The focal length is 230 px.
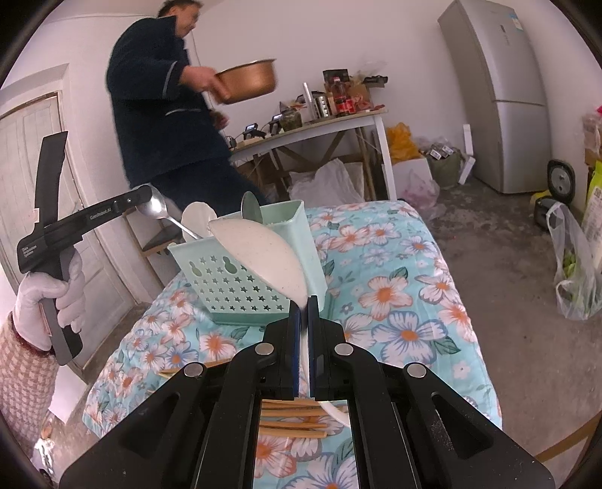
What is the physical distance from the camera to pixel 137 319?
4.141ft

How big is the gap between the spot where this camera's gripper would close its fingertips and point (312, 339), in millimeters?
44

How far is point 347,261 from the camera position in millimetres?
342

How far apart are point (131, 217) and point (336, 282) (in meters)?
1.621

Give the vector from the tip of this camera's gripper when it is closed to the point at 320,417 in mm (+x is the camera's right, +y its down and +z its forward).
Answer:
(10, 114, 34)

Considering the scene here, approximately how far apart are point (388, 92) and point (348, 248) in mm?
1938

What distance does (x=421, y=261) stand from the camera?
29.7cm

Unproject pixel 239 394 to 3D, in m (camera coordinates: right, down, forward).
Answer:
(-0.019, 0.041, 0.053)

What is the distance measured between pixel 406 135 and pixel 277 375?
1.948 m

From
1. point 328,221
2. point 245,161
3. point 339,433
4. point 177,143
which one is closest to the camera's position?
point 339,433

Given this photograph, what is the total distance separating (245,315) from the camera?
293 mm

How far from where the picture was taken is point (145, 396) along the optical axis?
20.1cm

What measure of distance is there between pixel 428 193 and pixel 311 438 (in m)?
1.589

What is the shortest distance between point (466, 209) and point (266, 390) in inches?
66.30

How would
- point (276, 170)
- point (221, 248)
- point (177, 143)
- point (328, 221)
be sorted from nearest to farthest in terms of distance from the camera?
point (221, 248) < point (328, 221) < point (177, 143) < point (276, 170)

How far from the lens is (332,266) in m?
0.345

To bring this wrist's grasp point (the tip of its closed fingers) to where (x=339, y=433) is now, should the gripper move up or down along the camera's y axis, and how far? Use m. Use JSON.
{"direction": "down", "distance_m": 0.118}

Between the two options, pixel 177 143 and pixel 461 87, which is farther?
pixel 461 87

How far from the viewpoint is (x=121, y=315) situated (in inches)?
51.35

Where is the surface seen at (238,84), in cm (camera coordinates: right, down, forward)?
(-18.8, -44.1, 49.4)

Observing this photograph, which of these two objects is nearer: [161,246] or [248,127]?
[161,246]

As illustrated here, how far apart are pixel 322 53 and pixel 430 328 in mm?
2287

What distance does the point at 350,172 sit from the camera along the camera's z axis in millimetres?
1466

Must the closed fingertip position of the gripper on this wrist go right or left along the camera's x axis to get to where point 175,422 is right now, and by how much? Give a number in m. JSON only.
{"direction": "left", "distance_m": 0.036}

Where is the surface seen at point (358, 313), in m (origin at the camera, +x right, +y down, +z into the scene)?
(0.059, 0.077, 0.259)

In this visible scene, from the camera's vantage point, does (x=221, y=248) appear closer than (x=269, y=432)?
No

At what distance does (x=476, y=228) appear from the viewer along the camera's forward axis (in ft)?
3.603
